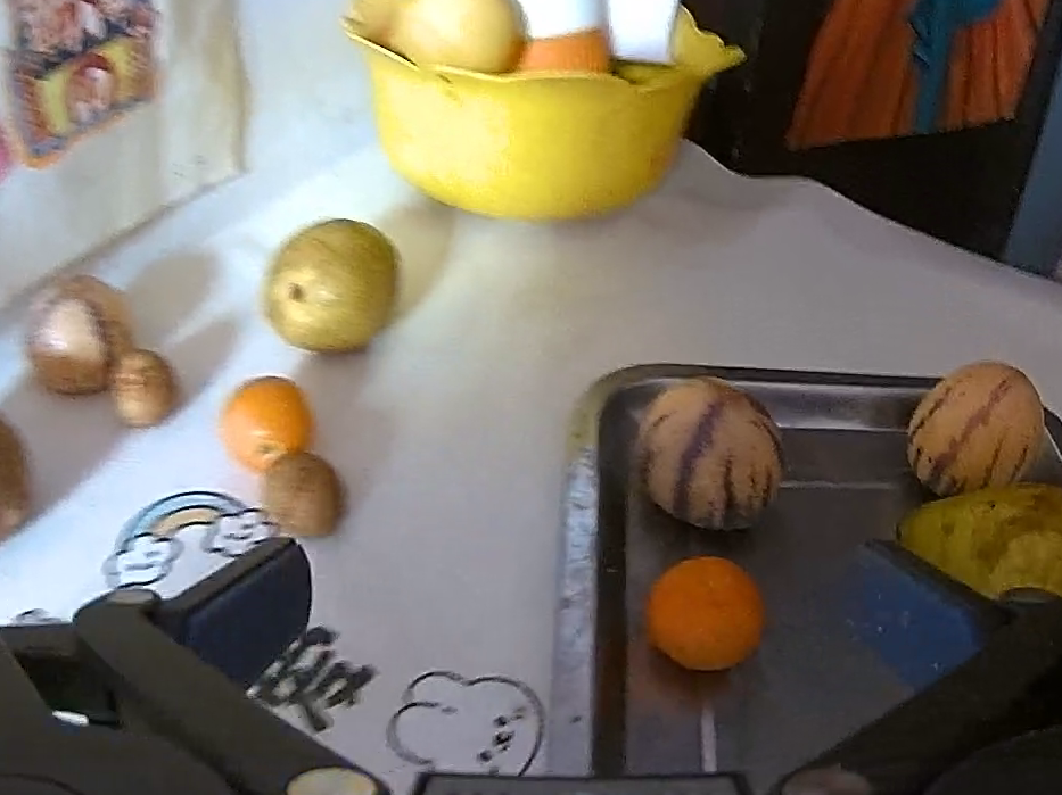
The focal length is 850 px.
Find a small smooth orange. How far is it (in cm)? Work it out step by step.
Location: (706, 612)
Edge pixels: (645, 614), (764, 614)
Apparent size = 764 - 645 = 119 px
Physical size ≈ 3.4 cm
Depth = focal length × physical size / apparent size = 850 × 3.4 / 119 = 24.3 cm
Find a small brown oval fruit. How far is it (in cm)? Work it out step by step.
Location: (305, 493)
Edge pixels: (271, 463), (335, 528)
Apparent size = √((335 - 271)² + (528 - 463)²) = 91 px
Physical size ≈ 2.9 cm
Depth = focal length × physical size / apparent size = 850 × 2.9 / 91 = 27.1 cm
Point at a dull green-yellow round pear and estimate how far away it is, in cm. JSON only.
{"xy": [330, 284], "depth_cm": 30.8}
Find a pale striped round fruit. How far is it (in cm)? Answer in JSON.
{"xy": [74, 333], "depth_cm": 28.0}
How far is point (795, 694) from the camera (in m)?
0.23
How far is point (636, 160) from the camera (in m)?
0.43
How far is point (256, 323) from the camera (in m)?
0.35
